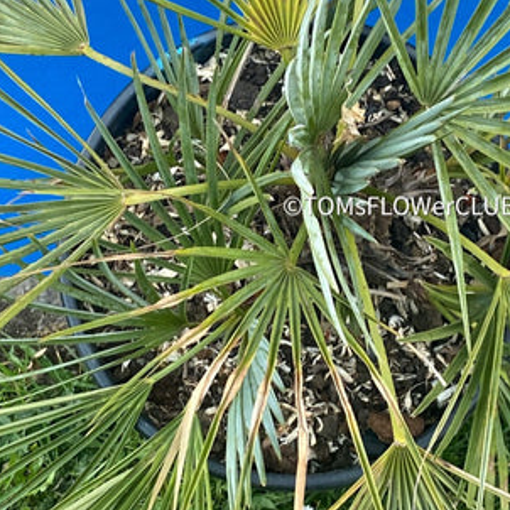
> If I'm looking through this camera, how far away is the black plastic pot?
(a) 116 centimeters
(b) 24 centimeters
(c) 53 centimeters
a
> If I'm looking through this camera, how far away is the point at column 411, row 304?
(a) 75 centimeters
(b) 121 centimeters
b
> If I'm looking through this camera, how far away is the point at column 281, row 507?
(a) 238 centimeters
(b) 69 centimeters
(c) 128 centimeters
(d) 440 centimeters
c
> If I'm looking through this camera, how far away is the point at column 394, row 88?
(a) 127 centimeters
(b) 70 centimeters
a
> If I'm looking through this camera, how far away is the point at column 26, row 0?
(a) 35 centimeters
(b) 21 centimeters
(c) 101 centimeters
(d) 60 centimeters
c
